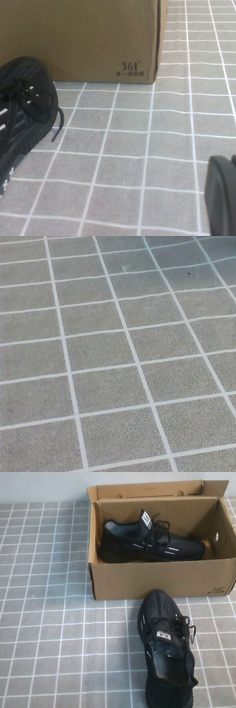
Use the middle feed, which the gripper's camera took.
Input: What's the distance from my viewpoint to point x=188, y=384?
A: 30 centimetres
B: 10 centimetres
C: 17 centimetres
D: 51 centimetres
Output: A
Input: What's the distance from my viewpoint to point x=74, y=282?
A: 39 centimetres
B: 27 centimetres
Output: A
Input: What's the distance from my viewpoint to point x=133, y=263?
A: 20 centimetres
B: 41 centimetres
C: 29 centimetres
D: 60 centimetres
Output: B
